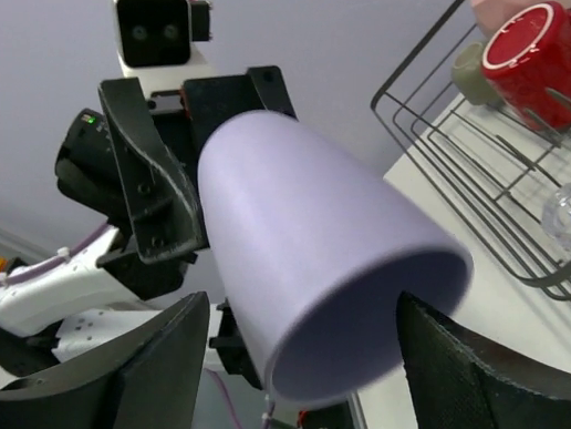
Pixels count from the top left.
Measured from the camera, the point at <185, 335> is 119 millimetres away.
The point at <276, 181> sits 151 millimetres from the camera.
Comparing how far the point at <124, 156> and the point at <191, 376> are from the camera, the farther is the point at <124, 156>.
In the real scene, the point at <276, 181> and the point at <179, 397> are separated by 75 millimetres, point to point.
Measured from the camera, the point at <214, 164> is 179 millimetres away.
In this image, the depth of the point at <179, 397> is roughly 112 millimetres.
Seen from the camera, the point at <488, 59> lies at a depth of 417 millimetres.
